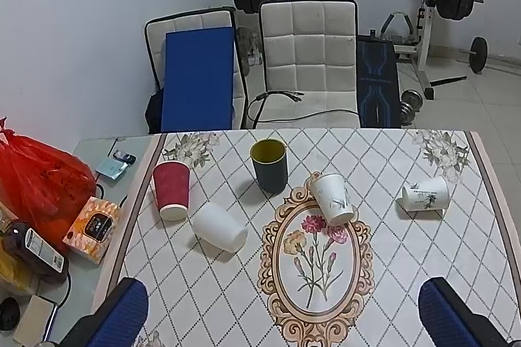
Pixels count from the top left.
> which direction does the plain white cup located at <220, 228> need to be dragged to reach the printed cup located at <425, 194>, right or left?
right
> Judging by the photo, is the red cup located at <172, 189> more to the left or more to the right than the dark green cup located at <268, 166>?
left
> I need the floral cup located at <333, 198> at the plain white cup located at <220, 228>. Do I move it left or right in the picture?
left
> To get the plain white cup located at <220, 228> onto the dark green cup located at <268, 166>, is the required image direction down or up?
up
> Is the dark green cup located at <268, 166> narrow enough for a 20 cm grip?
yep
